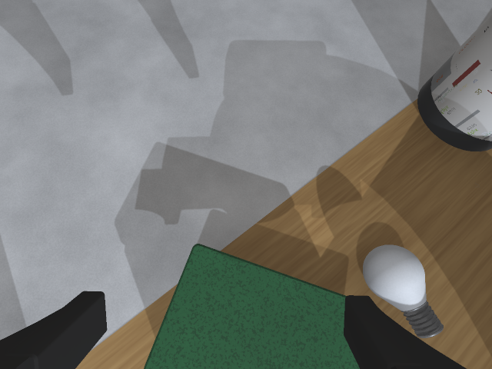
Measured sideways from the fingers, the position of the sponge is 8 millimetres to the right.
Measured sideways from the fingers, the position of the bulb is 82 millimetres to the right.
Measured sideways from the fingers, the position of the spot at (8, 48) is 173 millimetres to the left.
Measured sideways from the fingers, the position of the spot at (475, 80) is 139 millimetres to the right.
Measured sideways from the fingers, the position of the spot at (378, 234) is 87 millimetres to the right.
Ignoring sideways offset, the spot at (8, 48) is ahead of the fingertips along the tool axis by 125 millimetres.
